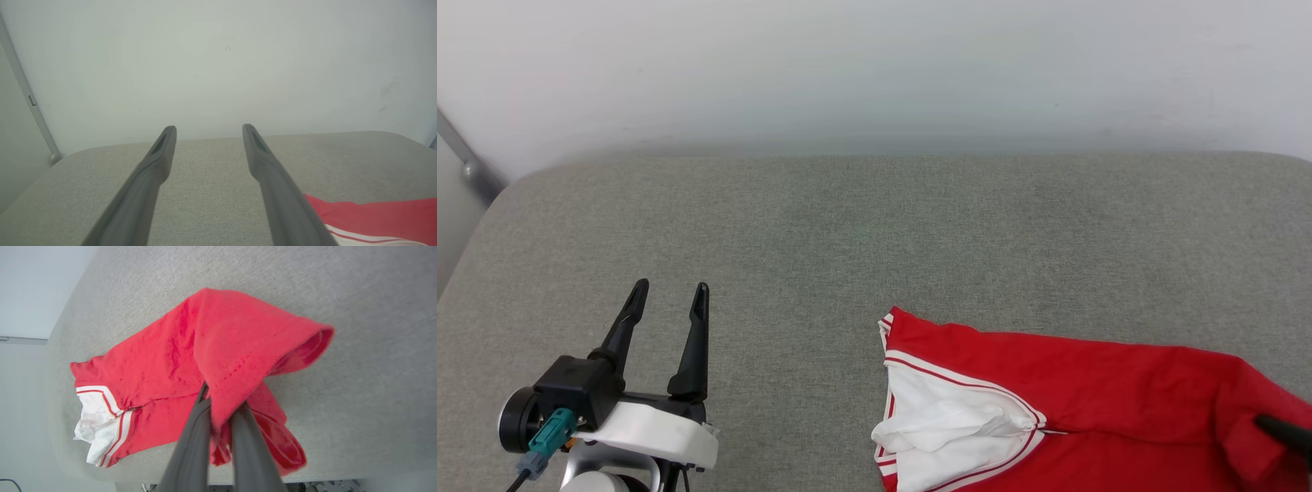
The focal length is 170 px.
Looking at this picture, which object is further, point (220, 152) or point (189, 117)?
point (189, 117)

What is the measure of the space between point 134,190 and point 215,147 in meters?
0.399

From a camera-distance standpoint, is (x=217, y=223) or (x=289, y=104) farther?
(x=289, y=104)

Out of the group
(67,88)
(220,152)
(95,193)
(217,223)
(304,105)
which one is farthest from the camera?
(304,105)

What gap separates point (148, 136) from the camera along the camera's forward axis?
0.666 m

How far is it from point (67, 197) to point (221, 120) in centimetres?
48.9

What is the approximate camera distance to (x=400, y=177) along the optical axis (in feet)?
1.140

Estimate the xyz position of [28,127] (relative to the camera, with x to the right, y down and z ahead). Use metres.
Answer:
(-0.620, 0.037, 0.522)

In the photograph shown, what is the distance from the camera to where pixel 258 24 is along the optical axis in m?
0.538

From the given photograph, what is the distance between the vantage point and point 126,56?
0.533 metres

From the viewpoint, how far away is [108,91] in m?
0.572

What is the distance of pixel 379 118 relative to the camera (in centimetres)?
76.2

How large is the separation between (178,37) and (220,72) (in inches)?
6.93

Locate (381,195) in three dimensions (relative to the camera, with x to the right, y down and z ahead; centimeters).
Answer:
(31.3, 15.1, 30.3)

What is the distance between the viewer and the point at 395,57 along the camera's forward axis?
643 mm

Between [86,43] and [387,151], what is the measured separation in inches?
36.81

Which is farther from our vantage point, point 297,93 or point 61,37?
point 297,93

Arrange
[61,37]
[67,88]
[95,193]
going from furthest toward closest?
1. [67,88]
2. [61,37]
3. [95,193]

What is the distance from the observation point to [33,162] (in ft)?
1.761

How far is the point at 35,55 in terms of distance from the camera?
0.494m

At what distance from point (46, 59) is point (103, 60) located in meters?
0.176

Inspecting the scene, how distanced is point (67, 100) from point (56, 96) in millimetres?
35

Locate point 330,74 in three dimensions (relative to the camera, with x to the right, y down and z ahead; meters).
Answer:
(0.439, -0.164, 0.640)
